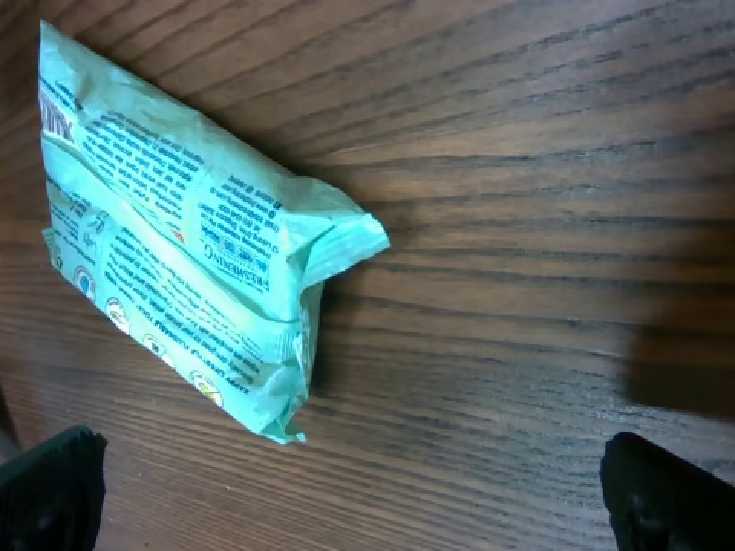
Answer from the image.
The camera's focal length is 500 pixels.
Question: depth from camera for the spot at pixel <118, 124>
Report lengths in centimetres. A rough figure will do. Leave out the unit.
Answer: 13

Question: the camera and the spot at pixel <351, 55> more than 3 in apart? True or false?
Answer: true

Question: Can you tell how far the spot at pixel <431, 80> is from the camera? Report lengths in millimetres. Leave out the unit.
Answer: 107

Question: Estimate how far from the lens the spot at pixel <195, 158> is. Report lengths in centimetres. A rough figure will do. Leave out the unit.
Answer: 12

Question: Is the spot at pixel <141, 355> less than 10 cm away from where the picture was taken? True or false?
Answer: false

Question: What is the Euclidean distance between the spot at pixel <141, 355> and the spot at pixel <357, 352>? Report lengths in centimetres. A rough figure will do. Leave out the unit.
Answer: 10

